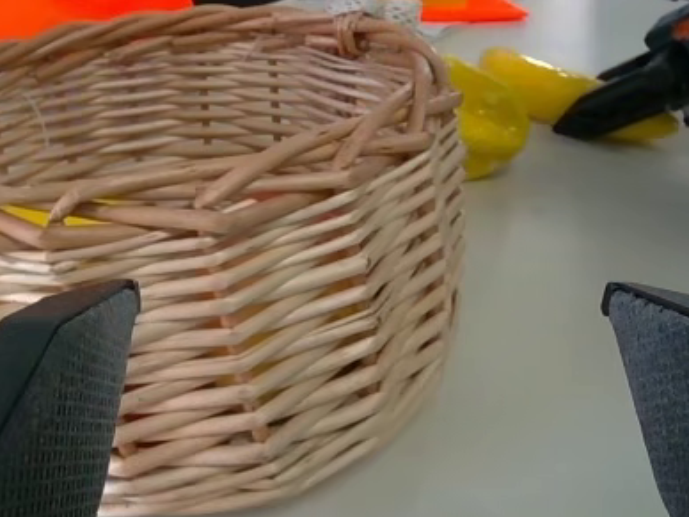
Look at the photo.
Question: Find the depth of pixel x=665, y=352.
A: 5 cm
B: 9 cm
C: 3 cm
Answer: B

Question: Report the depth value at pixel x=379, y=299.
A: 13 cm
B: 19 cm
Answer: B

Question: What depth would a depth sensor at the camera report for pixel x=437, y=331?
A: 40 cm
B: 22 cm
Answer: B

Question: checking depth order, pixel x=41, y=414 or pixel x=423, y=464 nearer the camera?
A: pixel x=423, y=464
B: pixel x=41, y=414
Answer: B

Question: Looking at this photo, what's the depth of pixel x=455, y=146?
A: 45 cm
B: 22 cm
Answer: B

